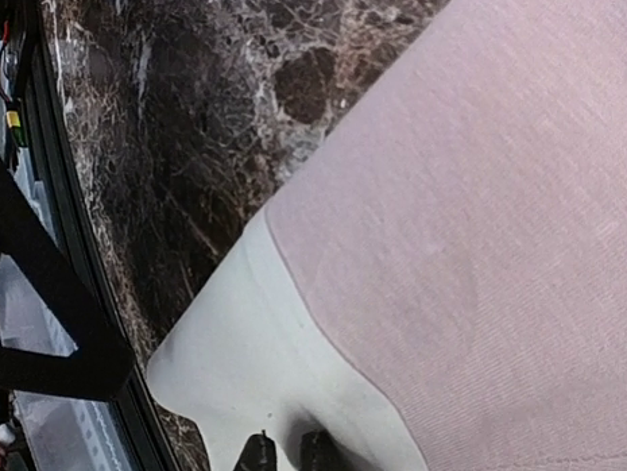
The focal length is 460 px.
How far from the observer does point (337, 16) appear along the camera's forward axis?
0.269 ft

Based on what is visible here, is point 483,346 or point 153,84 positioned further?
point 153,84

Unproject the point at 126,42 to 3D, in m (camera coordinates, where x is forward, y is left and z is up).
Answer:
(0.151, 0.068, 0.072)

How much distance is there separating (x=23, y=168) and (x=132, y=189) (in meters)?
0.19

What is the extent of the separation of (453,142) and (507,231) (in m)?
0.01

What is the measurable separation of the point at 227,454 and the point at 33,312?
271 mm

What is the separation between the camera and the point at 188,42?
0.12 m

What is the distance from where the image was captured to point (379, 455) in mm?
79

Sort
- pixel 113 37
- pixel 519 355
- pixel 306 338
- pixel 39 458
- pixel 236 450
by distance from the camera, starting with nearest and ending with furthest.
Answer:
pixel 519 355 → pixel 306 338 → pixel 236 450 → pixel 113 37 → pixel 39 458

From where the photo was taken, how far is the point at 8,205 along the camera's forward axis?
8.8 cm

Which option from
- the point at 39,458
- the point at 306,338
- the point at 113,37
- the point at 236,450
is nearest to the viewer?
the point at 306,338

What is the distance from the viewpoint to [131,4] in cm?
14.6

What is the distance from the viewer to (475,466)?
0.07m

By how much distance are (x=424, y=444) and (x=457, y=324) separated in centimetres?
2.3

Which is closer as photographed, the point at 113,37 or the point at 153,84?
the point at 153,84

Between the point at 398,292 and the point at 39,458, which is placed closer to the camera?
the point at 398,292

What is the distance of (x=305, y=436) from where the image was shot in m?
0.09

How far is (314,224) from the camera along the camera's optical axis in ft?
0.28

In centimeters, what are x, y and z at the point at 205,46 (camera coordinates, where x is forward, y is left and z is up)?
(11.4, 2.8, 5.0)

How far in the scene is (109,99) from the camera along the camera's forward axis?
0.16 meters

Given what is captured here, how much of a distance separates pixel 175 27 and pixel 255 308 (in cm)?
8.7

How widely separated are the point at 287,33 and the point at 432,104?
4.2 centimetres

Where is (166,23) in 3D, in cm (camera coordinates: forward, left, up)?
(12.8, 4.5, 6.6)
